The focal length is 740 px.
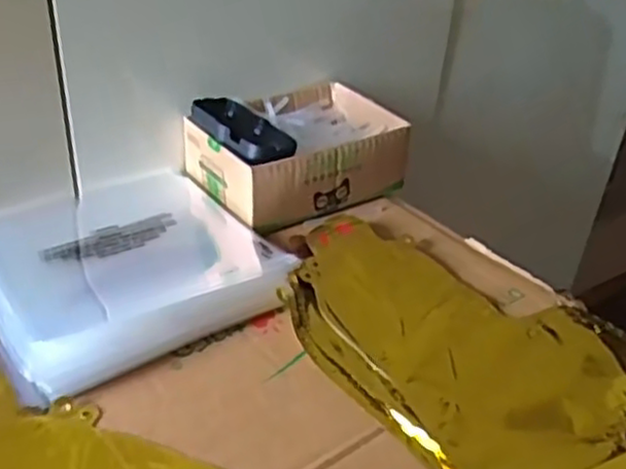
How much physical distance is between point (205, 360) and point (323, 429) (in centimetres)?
10.6

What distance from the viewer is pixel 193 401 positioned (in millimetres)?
504

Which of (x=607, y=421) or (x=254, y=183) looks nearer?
(x=607, y=421)

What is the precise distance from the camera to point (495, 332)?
1.890ft

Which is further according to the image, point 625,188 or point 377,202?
point 625,188

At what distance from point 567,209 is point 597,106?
20.4 cm

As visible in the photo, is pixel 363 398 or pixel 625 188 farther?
pixel 625 188

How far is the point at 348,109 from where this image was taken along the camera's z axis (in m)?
0.785

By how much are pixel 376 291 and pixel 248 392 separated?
14.3cm

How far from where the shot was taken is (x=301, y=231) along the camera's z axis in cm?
67.5

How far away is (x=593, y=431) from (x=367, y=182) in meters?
0.310

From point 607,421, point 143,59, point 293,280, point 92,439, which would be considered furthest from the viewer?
point 143,59

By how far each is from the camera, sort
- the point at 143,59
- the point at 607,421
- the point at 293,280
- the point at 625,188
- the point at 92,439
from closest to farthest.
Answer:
the point at 92,439, the point at 607,421, the point at 293,280, the point at 143,59, the point at 625,188

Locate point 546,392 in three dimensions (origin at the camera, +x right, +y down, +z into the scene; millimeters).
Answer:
(167, 113, 536)

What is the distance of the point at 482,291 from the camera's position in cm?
63.5

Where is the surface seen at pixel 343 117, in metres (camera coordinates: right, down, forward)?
(0.032, -0.125, 0.788)

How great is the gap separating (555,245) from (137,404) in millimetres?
1107

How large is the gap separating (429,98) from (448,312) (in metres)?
0.409

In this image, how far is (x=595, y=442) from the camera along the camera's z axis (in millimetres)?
499

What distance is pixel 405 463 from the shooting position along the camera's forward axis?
468 mm

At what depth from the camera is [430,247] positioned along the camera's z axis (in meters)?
0.676

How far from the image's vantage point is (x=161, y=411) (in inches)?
19.46

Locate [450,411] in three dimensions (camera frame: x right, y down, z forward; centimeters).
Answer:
(9.3, 12.1, 50.5)
